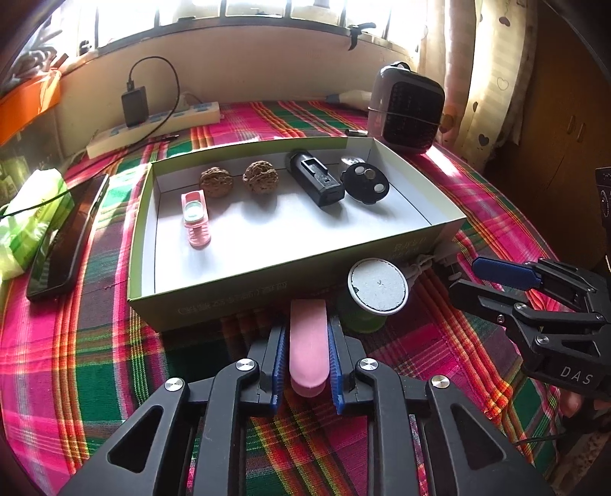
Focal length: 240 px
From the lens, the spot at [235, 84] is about 38.2 centimetres away.
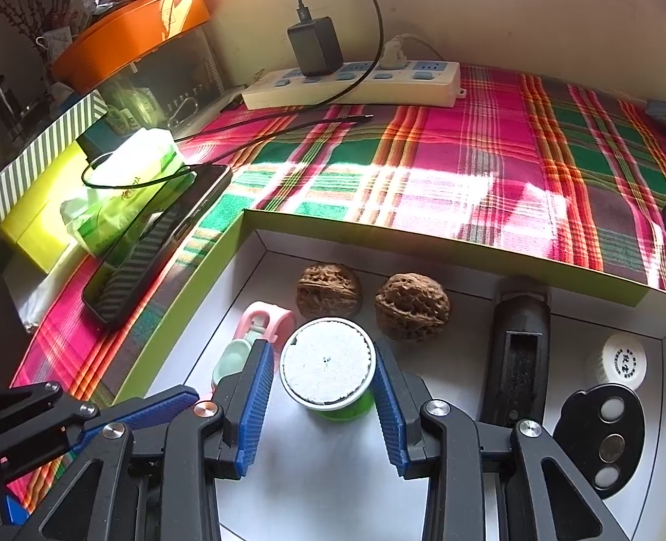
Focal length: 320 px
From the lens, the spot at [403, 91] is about 25.8 centimetres away.
